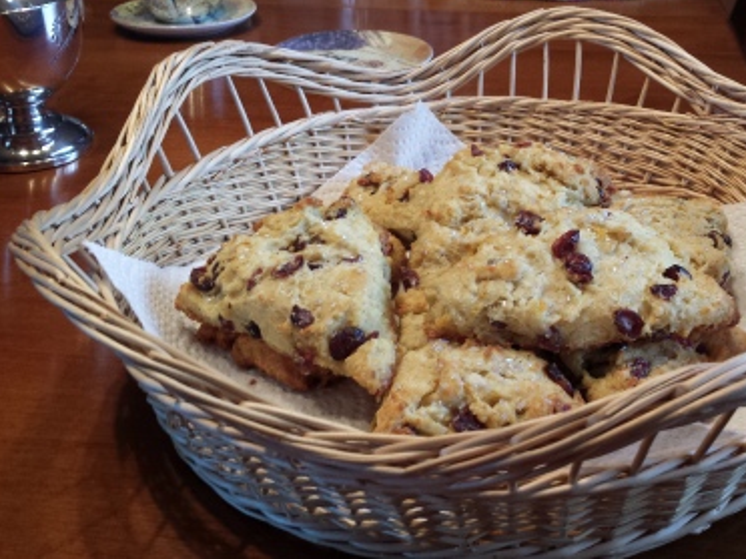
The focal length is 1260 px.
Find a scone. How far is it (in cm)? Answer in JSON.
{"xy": [562, 285], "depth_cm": 44.8}
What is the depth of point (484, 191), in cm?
51.1
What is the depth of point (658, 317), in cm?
44.1
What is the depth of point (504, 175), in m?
0.52
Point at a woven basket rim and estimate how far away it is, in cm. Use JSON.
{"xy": [526, 433], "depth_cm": 34.9}
